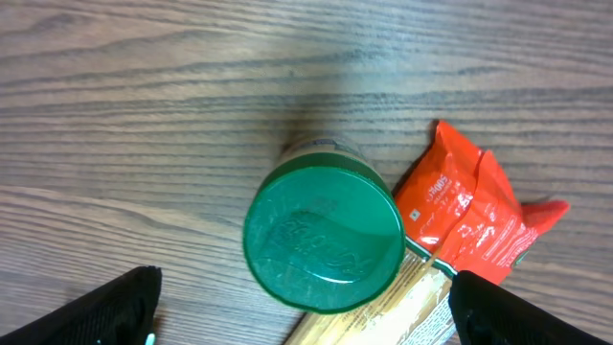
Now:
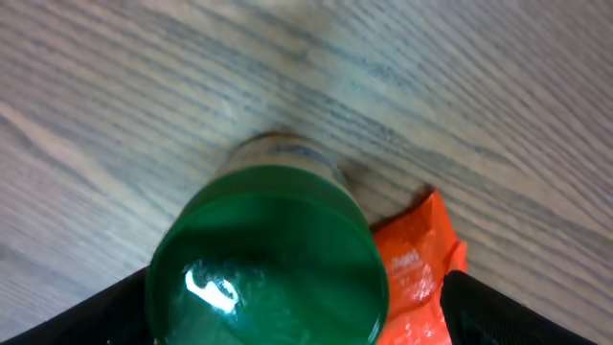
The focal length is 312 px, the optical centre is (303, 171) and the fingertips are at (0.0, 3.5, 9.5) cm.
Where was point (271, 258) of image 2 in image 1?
[307, 212]
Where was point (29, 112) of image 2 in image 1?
[144, 201]
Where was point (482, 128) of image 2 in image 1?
[455, 55]
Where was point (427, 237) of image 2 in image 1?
[447, 160]
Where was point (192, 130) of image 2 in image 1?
[242, 165]
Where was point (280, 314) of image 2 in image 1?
[332, 247]
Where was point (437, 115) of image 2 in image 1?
[412, 64]
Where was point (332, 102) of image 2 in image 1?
[328, 96]
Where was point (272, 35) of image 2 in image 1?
[264, 73]
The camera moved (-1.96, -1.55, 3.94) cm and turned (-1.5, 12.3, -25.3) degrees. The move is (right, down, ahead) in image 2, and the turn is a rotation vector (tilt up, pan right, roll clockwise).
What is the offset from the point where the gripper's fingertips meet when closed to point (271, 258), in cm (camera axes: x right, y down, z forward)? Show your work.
Same point in image 1: (307, 212)
Lens distortion: small
With the camera's turn undone = (307, 212) rotated by (1.5, -12.3, 25.3) degrees = (225, 188)
Parallax in y = 188 − 258 = -70 px
Pixels from centre = 188 − 171 = 17 px
Depth = (focal length × move down − pixels from centre × move ahead) / parallax = (312 × (-1.55) − 17 × 3.94) / (-70) = (-483.6 − 66.98) / (-70) = -550.58 / (-70) = 7.9 cm
Right of the camera = (x − centre x) × depth / focal length = (271 − 303) × 7.9 / 312 = -0.8 cm
Down from the camera = (y − centre y) × depth / focal length = (258 − 171) × 7.9 / 312 = 2.2 cm
Offset = (right, down, depth) − fingertips = (-0.8, 2.2, 7.9) − (0.0, 3.5, 9.5) = (-0.8, -1.3, -1.6) cm
Between the fingers? no
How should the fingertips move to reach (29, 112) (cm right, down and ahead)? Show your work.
Same point in image 1: (144, 201)
Lens distortion: small
With the camera's turn undone = (144, 201) rotated by (1.5, -12.3, 25.3) degrees = (54, 99)
Parallax in x = 54 − 29 = 25 px
Pixels from centre = 54 − 303 = -249 px
Depth = (focal length × move right − pixels from centre × move ahead) / parallax = (312 × (-1.96) − (-249) × 3.94) / 25 = (-611.52 − (-981.06)) / 25 = 369.54 / 25 = 14.8 cm
Right of the camera ≈ -13.2 cm
Down from the camera ≈ -2.8 cm
Offset = (right, down, depth) − fingertips = (-13.2, -2.8, 14.8) − (0.0, 3.5, 9.5) = (-13.2, -6.3, 5.3) cm
Between the fingers? no
